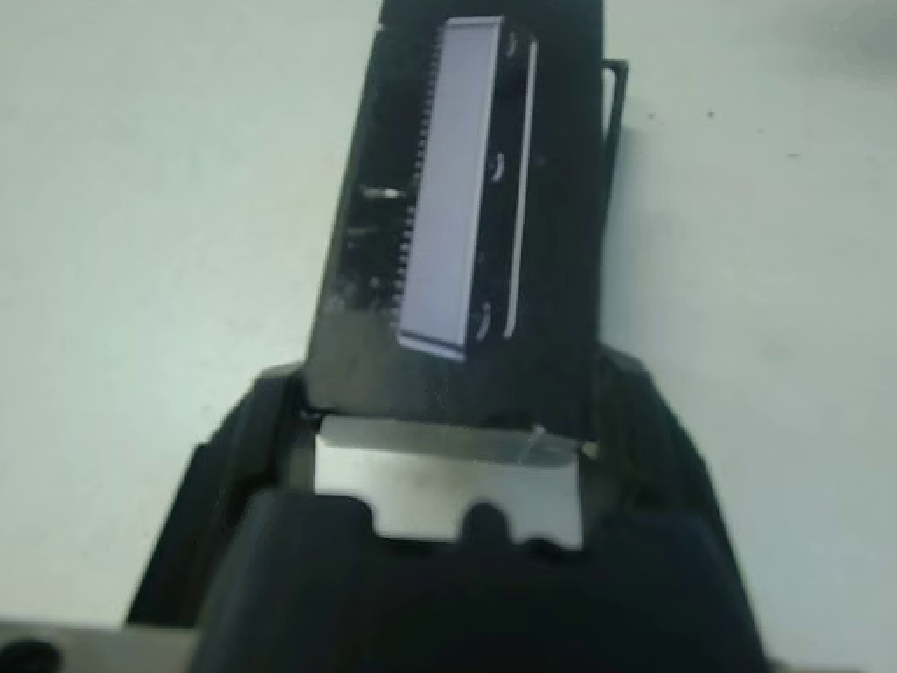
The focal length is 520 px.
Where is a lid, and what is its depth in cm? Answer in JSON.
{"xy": [465, 215], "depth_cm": 10.4}
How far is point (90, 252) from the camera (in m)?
0.184
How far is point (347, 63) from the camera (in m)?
0.209
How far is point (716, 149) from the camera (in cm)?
17.6
